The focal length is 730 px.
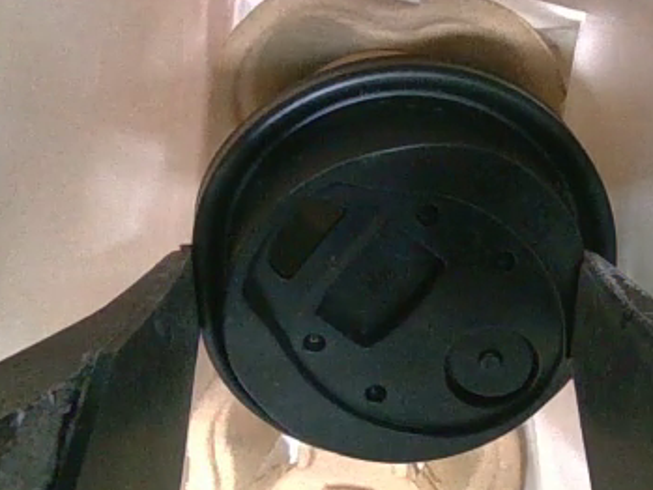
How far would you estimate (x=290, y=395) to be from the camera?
14.1 cm

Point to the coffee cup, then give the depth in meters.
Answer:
(399, 266), 0.132 meters

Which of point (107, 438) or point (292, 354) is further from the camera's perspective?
point (292, 354)

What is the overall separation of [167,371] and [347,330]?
0.03 m

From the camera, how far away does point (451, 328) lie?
13.4 centimetres

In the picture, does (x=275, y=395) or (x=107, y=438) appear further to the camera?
(x=275, y=395)

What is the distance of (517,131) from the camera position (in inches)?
5.19

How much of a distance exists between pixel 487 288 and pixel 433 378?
2.0cm

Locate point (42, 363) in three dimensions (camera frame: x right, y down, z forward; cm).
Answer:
(-3.5, 1.4, 9.6)

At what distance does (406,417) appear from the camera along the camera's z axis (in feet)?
0.47

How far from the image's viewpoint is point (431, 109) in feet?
0.43

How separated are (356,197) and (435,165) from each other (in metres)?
0.01

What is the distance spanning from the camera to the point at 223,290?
137 mm

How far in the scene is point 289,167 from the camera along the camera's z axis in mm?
129

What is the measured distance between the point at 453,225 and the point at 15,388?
0.07 meters

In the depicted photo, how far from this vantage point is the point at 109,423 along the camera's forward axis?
9.8cm

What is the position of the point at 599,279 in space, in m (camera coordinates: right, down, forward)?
(0.048, 0.006, 0.124)
